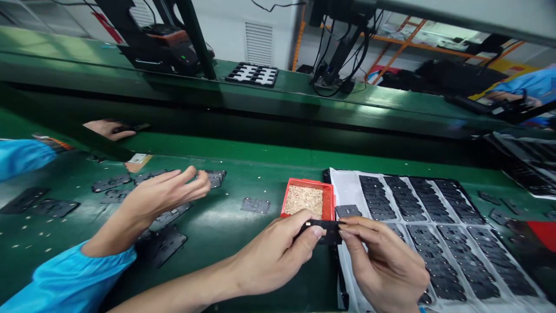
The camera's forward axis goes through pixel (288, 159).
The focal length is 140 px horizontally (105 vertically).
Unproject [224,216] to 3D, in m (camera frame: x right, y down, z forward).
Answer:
(-0.158, 0.188, 0.333)

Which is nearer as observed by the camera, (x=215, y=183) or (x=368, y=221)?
(x=368, y=221)

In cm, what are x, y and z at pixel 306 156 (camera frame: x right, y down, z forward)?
(6.9, -1.0, 50.1)

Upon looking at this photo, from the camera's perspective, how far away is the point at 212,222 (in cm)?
32.0

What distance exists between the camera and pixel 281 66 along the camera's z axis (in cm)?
204.7

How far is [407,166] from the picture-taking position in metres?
0.55

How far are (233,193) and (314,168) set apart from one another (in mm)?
271

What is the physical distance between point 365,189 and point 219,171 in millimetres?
459

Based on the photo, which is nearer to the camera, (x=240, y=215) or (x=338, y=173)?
(x=240, y=215)

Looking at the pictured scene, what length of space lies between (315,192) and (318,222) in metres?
0.22

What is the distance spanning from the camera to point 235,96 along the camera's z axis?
3.434 ft

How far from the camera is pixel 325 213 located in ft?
1.18

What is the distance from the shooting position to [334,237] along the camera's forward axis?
0.19 m

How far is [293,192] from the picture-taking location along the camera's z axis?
0.39 m

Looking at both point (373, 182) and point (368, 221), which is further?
point (373, 182)

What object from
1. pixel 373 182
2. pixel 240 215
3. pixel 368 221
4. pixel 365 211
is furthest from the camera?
pixel 373 182

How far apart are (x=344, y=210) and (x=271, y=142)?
0.52m

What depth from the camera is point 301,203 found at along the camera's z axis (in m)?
0.37

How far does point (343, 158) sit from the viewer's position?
20.93 inches

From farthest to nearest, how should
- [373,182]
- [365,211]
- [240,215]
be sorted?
[373,182]
[365,211]
[240,215]

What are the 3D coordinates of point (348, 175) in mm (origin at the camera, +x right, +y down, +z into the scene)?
(196, 73, 442)

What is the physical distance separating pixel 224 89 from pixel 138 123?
0.53 m

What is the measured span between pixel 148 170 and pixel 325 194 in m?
0.51
